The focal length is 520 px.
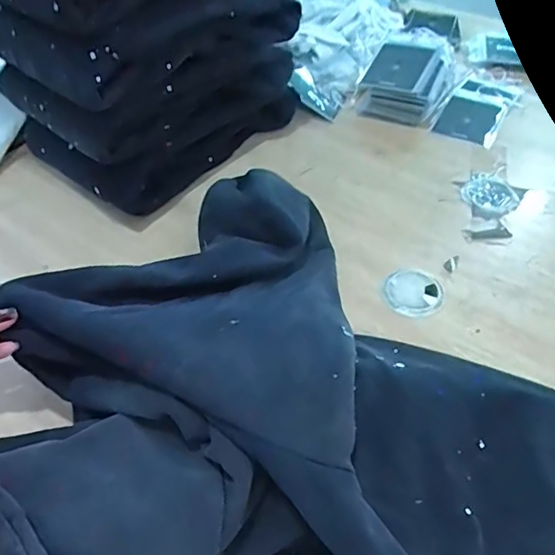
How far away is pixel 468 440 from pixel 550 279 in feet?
0.873

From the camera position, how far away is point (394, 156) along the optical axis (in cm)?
71.2

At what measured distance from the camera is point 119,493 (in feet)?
1.110

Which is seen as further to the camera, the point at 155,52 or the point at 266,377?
the point at 155,52

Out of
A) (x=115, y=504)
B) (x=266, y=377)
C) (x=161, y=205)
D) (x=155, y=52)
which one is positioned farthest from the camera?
(x=161, y=205)

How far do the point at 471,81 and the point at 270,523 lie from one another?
72.9cm

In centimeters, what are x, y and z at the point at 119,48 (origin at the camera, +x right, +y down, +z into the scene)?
(-15.3, -22.2, 50.5)

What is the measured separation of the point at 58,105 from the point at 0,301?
9.85 inches

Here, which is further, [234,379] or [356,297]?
[356,297]

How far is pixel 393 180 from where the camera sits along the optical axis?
2.207 ft

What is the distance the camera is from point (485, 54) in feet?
2.769

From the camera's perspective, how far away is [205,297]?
0.488 metres

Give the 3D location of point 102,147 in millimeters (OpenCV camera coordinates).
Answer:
(-188, -140, 561)

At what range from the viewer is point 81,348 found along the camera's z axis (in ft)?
1.318

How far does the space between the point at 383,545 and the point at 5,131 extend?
67.1 cm

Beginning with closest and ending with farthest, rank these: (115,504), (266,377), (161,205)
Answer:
(115,504), (266,377), (161,205)

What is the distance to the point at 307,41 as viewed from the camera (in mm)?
840

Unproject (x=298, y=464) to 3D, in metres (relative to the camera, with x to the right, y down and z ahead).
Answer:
(0.014, 0.122, 0.341)

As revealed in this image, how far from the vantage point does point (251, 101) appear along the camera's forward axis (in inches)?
27.35

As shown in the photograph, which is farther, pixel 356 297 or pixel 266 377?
pixel 356 297

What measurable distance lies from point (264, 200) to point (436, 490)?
1.056 ft

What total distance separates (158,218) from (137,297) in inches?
8.13

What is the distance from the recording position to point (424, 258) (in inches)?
23.17
